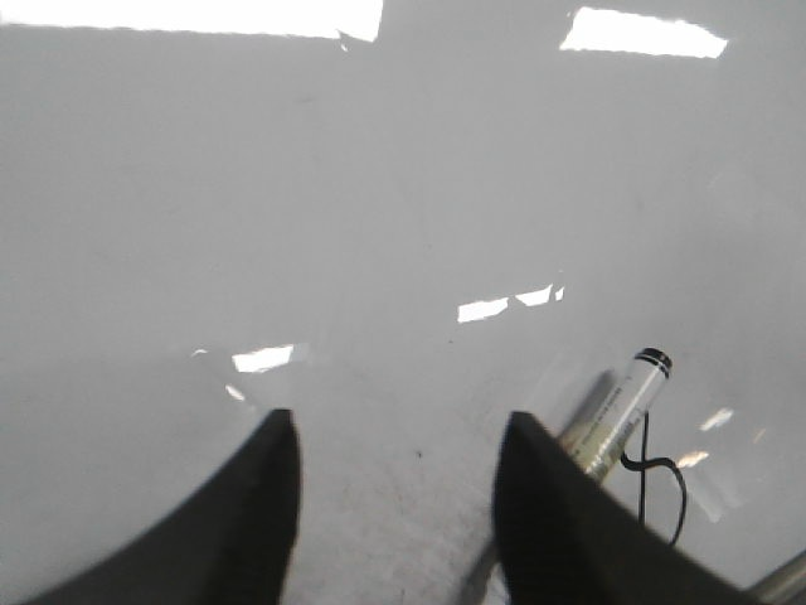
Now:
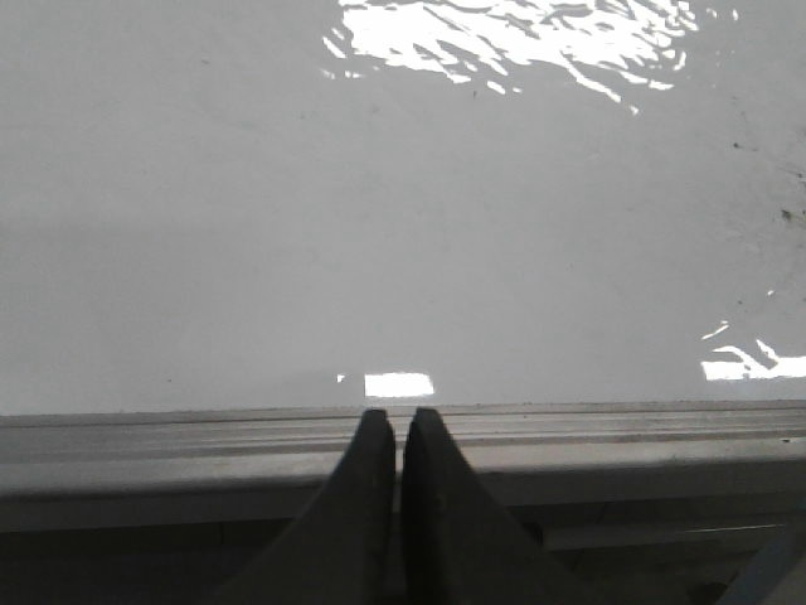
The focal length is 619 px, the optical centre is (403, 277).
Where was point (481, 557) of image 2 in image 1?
on the gripper
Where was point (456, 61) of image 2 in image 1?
out of view
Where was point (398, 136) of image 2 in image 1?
out of view
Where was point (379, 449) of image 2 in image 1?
on the gripper
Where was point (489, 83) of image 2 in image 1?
out of view
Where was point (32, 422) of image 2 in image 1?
out of view
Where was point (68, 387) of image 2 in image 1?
out of view
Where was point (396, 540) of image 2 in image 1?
on the gripper
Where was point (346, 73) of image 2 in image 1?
out of view
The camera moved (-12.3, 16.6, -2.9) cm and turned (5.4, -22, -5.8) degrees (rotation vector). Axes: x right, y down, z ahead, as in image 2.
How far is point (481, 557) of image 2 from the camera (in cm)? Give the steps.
Same point in image 1: it moves with the camera, so can't triangulate
Estimated depth ≈ 6.9 cm
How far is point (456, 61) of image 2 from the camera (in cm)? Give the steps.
Same point in image 1: out of view, so can't triangulate
Estimated depth ≈ 18.7 cm
